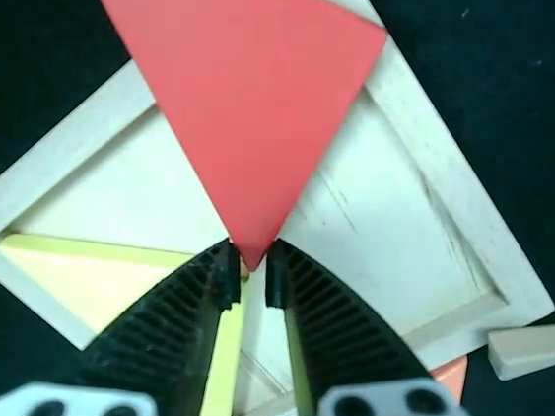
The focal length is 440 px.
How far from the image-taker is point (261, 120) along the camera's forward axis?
0.107 m

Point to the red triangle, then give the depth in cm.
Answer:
(244,93), 10.4 cm

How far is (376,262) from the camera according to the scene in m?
0.132

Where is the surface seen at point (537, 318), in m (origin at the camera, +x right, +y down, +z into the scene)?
(0.077, 0.033, 0.132)

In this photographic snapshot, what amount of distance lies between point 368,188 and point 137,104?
0.208 feet

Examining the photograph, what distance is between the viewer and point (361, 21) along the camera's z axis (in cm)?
9.5

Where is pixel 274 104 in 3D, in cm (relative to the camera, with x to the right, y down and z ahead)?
(-0.1, -2.5, 10.5)

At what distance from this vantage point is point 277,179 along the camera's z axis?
0.372 ft

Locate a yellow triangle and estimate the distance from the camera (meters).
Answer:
(98,282), 0.133 meters

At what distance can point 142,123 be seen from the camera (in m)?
0.115

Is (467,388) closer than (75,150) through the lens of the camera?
No

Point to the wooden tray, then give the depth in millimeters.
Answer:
(451, 212), 118 millimeters

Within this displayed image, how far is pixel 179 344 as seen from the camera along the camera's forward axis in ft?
0.302

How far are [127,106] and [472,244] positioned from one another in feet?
0.321

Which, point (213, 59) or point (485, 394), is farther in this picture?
point (485, 394)

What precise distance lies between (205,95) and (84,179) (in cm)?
4.4

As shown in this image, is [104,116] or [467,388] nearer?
[104,116]

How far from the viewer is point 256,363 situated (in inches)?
6.23

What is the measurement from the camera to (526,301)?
0.129m
